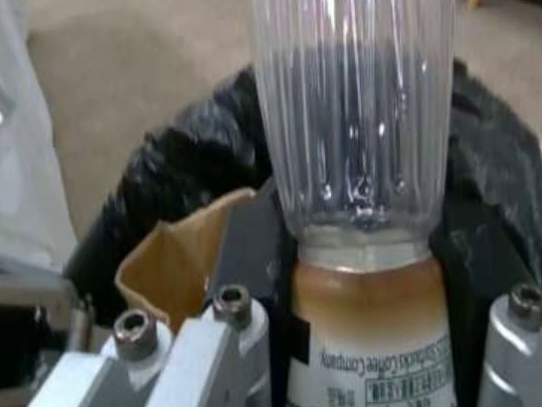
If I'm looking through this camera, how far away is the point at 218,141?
Approximately 19.9 cm
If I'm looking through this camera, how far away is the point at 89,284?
Approximately 22.8 cm
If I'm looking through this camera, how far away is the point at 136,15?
Approximately 194.3 cm
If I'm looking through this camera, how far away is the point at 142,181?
Approximately 21.7 cm
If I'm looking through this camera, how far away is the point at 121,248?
Approximately 22.6 cm
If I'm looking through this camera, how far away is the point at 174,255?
Approximately 22.0 cm
